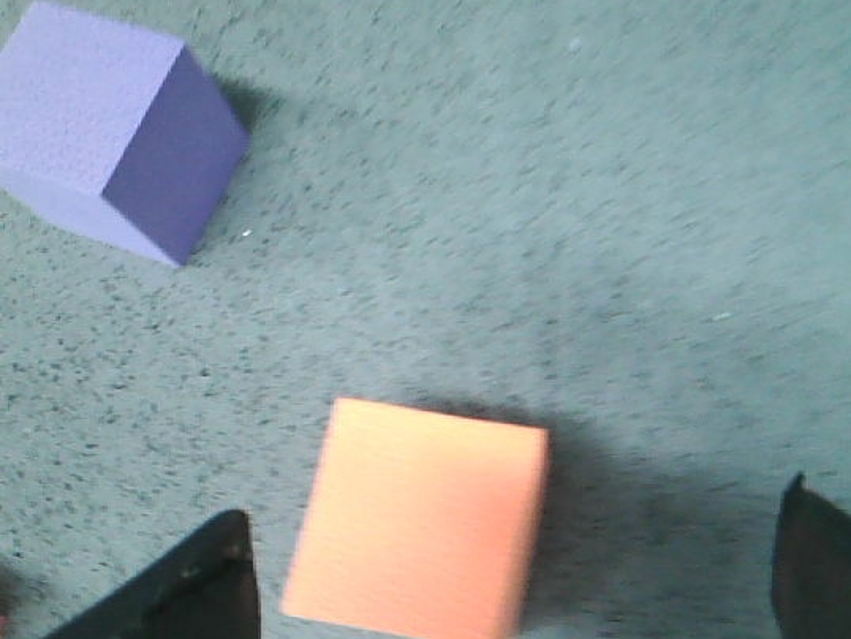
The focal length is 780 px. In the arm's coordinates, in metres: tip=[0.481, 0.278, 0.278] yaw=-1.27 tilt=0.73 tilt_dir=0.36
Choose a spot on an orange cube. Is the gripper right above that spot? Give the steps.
Orange cube: at (419, 529)
Going straight down, the gripper lands at: (546, 607)
Gap right in the image ≈ -0.031 m
Gap up in the image ≈ 0.017 m
Image right, in the arm's axes = (cos(yaw), sin(yaw)) = (cos(-1.27), sin(-1.27)) = (0.296, -0.955)
Image up, in the arm's axes = (-sin(yaw), cos(yaw)) = (0.955, 0.296)
Move = gap right · image right + gap up · image up = -0.031 · (0.296, -0.955) + 0.017 · (0.955, 0.296) = (0.007, 0.035) m
Target = tip + move = (0.481, 0.278) + (0.007, 0.035) = (0.488, 0.313) m
Length of the move = √(0.007² + 0.035²) = 0.036 m
Lined up (within 0.02 m)? 0.036 ≥ 0.02, so no
